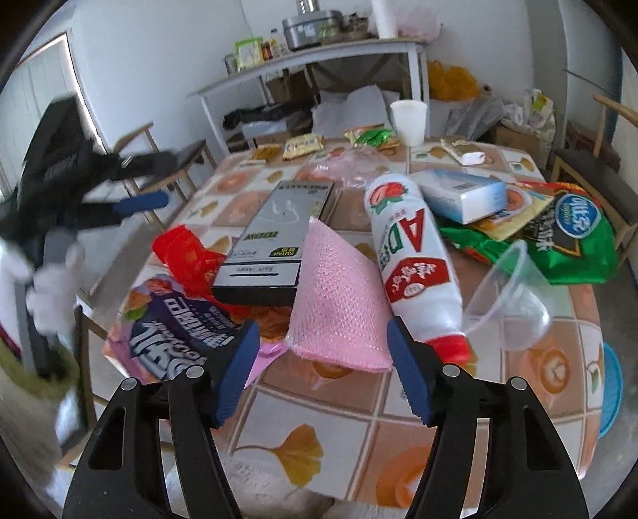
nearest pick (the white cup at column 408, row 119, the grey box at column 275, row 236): The grey box.
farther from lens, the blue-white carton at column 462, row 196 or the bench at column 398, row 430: The blue-white carton.
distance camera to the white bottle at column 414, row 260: 17 cm.
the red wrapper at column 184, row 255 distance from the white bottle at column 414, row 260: 20 cm.
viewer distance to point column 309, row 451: 14 cm.
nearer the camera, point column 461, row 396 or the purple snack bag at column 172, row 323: Point column 461, row 396.
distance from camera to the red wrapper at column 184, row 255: 20 cm.
